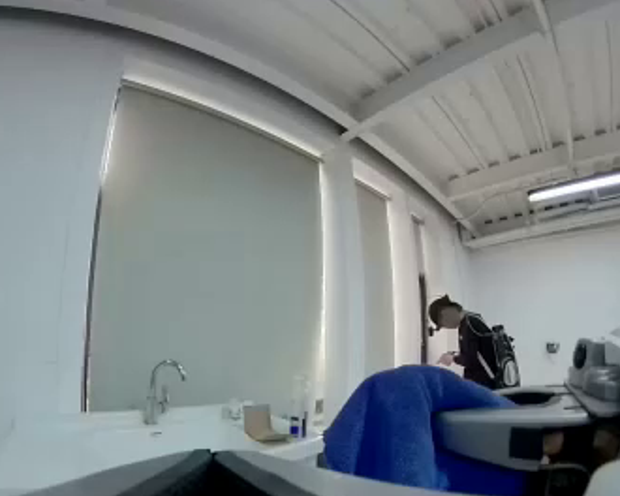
The 3D distance between the point at (x=307, y=224) and the cabinet at (x=160, y=438) comes to 176 cm.
Of the cabinet at (x=160, y=438) and the point at (x=372, y=81), the shallower in depth is the cabinet at (x=160, y=438).
The actual distance between the point at (x=408, y=292) and the point at (x=218, y=124) is close to 246 cm.
Of the point at (x=218, y=124) and the point at (x=408, y=292), the one nearer the lens is the point at (x=218, y=124).
The distance of the point at (x=374, y=130) from the point at (x=372, y=81) is about 46 cm.
With the point at (x=307, y=224) set to zero depth, the point at (x=374, y=130) sits at 41 cm.
